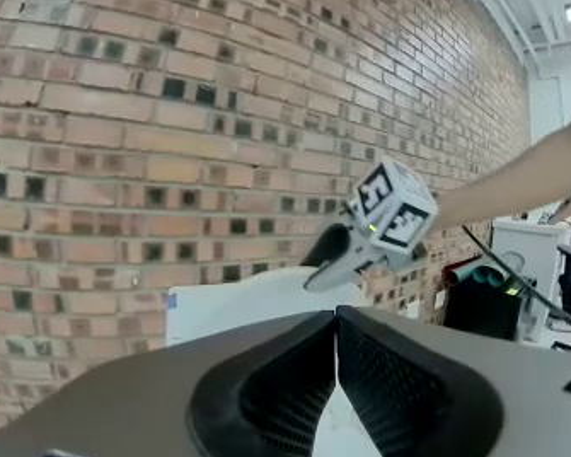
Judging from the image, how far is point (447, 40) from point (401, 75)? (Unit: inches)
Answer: 21.5 inches
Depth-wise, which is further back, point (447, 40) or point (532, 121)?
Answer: point (532, 121)
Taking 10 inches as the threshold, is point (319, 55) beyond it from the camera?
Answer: yes
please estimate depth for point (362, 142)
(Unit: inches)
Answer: 31.3 inches
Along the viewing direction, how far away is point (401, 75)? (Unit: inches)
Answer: 32.6 inches
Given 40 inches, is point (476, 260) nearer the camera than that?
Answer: no
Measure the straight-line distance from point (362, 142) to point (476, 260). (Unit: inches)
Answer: 44.9 inches
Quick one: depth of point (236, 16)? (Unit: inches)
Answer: 20.9 inches
